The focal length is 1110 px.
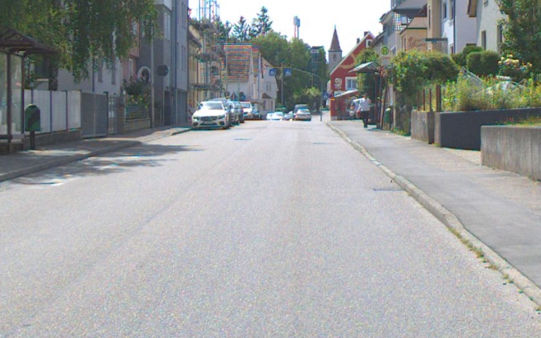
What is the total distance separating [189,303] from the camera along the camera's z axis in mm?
8394

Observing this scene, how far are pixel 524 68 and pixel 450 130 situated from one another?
8.11 meters

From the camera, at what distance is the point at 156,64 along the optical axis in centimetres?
6466

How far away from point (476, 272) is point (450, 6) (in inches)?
2348

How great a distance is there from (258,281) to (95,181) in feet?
38.9

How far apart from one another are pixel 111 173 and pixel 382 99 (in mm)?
34719

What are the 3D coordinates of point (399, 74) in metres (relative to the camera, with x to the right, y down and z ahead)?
(5.40, -3.78, 46.16)

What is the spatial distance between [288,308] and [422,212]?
6.99 meters

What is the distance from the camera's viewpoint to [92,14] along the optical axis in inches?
1520

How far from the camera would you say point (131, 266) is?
33.0 feet

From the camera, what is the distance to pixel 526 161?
1991 cm

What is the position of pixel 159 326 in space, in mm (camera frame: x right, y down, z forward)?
(-717, 975, 7351)

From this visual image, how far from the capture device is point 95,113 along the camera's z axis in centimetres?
4342

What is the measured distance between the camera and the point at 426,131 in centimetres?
3499

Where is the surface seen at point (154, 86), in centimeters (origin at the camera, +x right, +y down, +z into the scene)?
(-666, -458, 6462)

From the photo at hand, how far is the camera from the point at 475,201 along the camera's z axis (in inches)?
583

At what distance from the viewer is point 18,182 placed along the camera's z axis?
69.3ft
